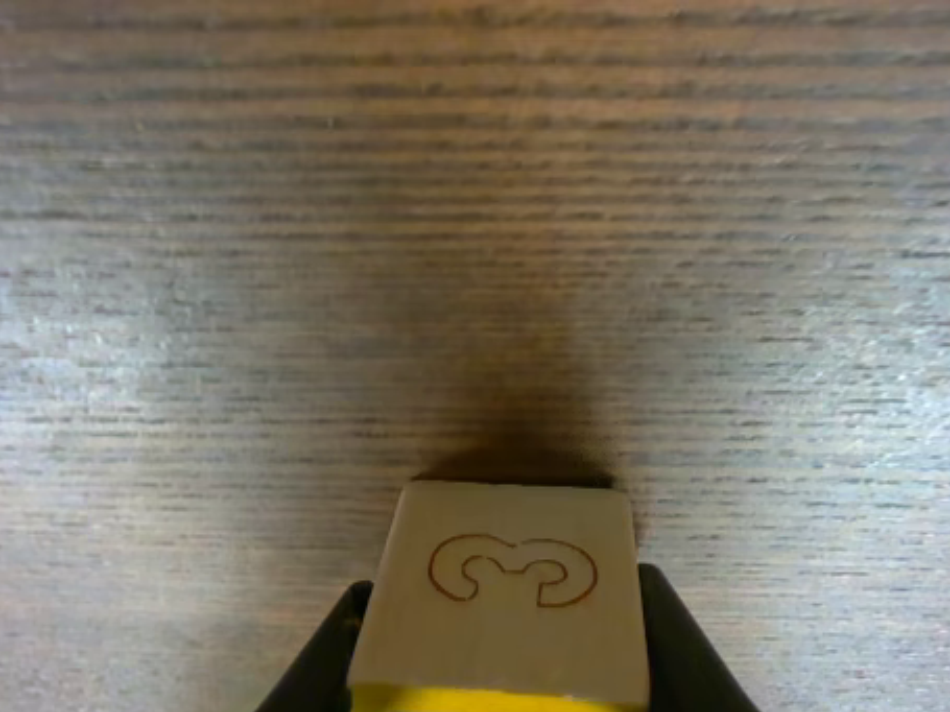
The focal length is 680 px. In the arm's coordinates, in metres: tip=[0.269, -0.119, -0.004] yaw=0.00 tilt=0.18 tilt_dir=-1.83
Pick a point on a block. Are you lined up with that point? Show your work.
Block: at (500, 654)
Where the gripper would land: (487, 571)
Offset right in the image ≈ 0.002 m
Offset up in the image ≈ 0.019 m (measured parallel to the ground, though from here the point appears below the landing spot)
Image right, in the arm's axes = (cos(yaw), sin(yaw)) = (cos(0.00), sin(0.00)) = (1.000, 0.000)
Image up, in the arm's axes = (-sin(yaw), cos(yaw)) = (0.000, 1.000)
Move = offset right · image right + offset up · image up = 0.002 · (1.000, 0.000) + 0.019 · (0.000, 1.000) = (0.002, 0.019) m
Goal = tip + move = (0.269, -0.119) + (0.002, 0.019) = (0.271, -0.100) m
Length of the move = √(0.002² + 0.019²) = 0.019 m
Lined up (within 0.02 m)? 0.019 < 0.02, so yes
